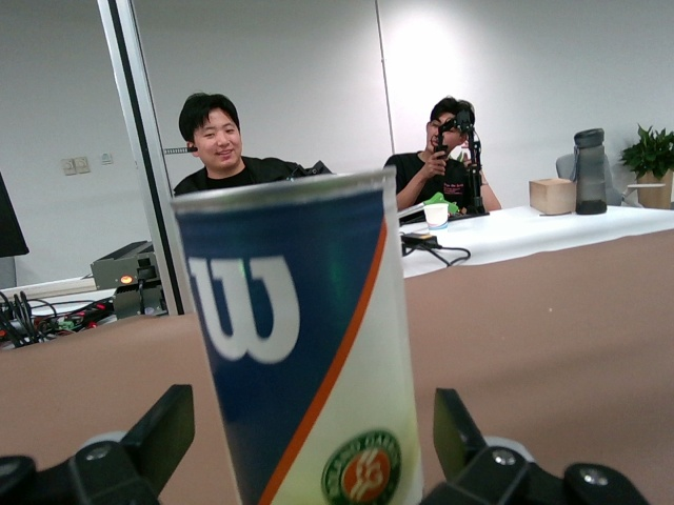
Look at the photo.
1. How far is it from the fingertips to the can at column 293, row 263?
I estimate 8.2 cm.
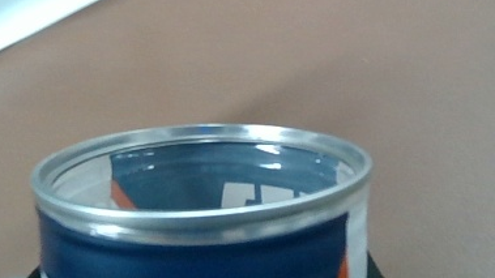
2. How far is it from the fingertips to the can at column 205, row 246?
I estimate 7.8 cm.
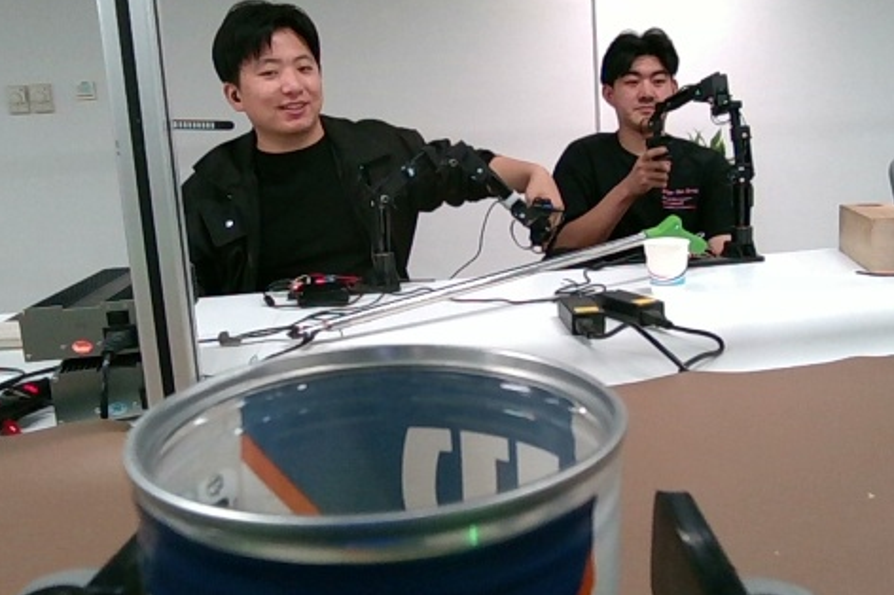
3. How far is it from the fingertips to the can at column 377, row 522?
I estimate 8.2 cm.
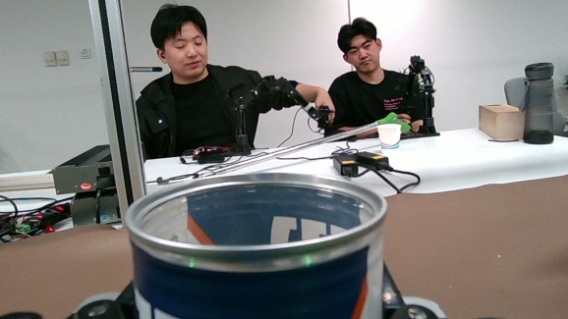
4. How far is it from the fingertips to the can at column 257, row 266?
I estimate 7.6 cm.
